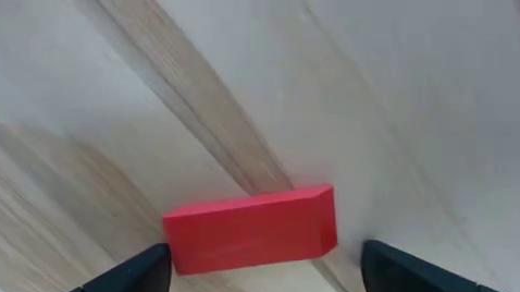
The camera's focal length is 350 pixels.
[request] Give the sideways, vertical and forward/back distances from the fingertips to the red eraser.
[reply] Right: 0 mm, up: 16 mm, back: 11 mm.
